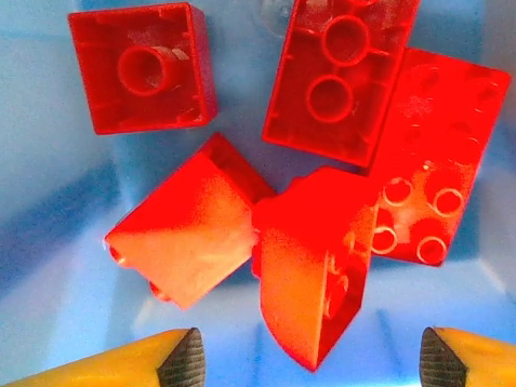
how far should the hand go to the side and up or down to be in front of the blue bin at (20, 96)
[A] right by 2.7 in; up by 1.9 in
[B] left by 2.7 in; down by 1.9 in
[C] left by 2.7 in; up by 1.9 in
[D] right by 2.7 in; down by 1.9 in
C
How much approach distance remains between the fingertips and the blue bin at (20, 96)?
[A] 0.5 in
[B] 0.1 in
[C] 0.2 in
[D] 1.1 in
D
